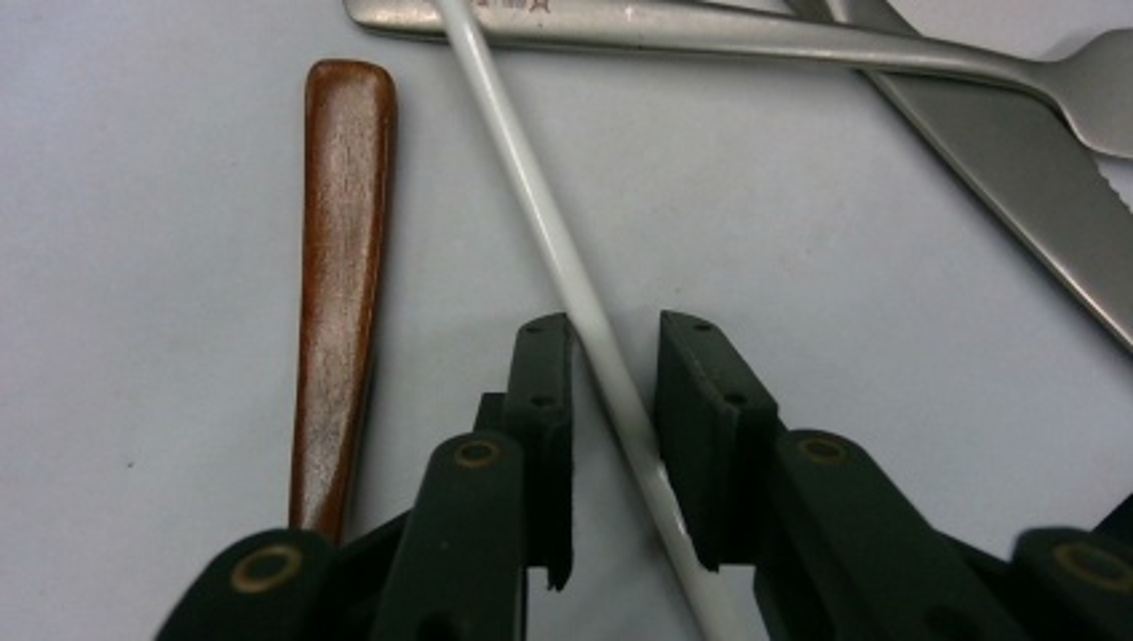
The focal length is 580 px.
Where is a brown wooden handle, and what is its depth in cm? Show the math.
Position in the image: (351, 100)
Edge pixels: (303, 300), (375, 302)
Size in pixels = √((375 - 303)² + (302 - 300)²) = 72 px
Actual size ≈ 1.3 cm
Distance = focal length · actual size / size in pixels = 580 · 1.3 / 72 = 10.5 cm
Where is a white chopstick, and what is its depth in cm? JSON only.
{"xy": [706, 591], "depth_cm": 10.7}
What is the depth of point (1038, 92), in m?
0.107
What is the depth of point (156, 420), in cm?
11.0
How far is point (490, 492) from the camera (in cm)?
5.8
